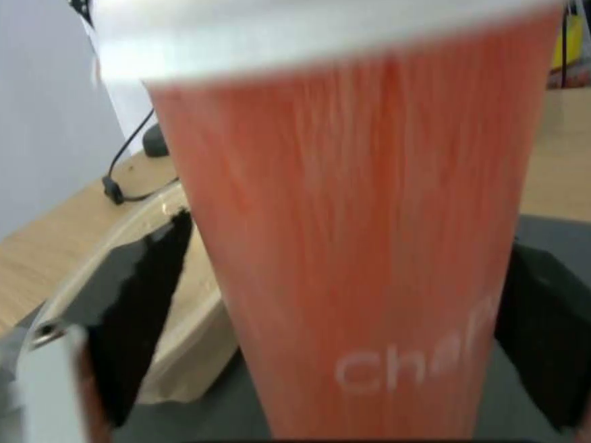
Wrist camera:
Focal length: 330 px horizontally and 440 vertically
I need to know: is the spot at pixel <167, 396> nearer the camera than the spot at pixel <9, 193> is?
Yes
Which sits closer to the camera, the spot at pixel <543, 141> or the spot at pixel <29, 8>, in this frame?
The spot at pixel <543, 141>
Camera-wise, the spot at pixel <117, 122> or the spot at pixel <44, 135>, which is closer?
The spot at pixel <44, 135>
From the camera, how far is the spot at pixel <106, 190>?
20.3 in
Can you measure the spot at pixel <117, 122> to the spot at pixel <29, 8>?
11.9 in
what's the real distance the spot at pixel <9, 193> to the spot at pixel <44, 135>
5.7 in
